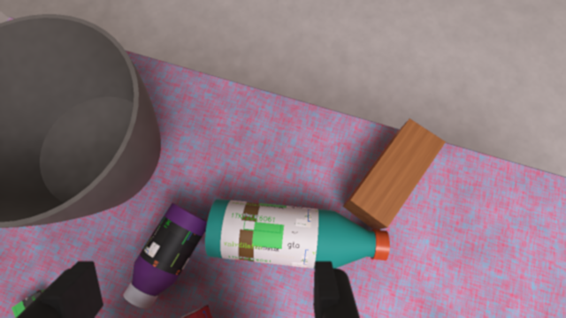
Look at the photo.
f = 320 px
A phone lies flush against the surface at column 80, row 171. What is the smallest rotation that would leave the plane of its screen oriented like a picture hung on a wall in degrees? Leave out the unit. 90
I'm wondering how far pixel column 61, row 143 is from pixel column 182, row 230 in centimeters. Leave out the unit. 20.5
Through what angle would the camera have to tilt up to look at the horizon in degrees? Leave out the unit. 74
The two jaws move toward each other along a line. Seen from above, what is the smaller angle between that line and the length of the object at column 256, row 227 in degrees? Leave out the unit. 6
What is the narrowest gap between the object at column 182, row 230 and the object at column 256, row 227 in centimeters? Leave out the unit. 0.7
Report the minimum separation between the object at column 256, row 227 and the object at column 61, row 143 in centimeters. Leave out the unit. 7.9
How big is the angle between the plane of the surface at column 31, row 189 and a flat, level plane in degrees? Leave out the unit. 74
